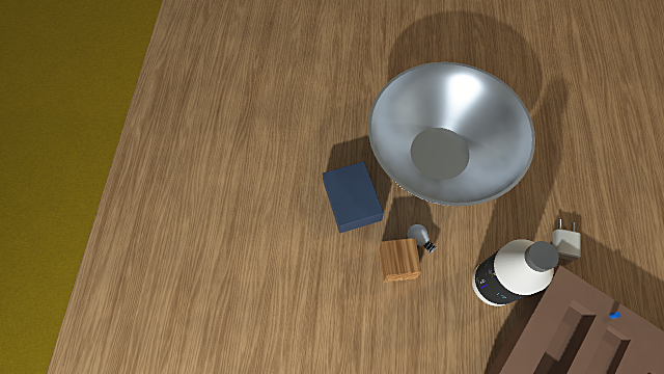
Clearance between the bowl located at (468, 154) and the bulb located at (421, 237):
4 centimeters
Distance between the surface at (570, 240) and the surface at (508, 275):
17 centimeters
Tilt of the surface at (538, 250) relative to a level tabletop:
0 deg
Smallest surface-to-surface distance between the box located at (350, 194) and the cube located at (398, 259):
4 centimeters
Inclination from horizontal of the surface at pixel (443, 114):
40 deg
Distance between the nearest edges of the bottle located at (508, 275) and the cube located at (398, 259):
8 centimeters
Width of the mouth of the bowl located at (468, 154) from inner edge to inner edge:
22 centimeters
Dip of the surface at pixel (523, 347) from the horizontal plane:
0 deg
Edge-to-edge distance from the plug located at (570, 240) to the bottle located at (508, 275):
6 centimeters
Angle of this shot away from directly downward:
23 deg
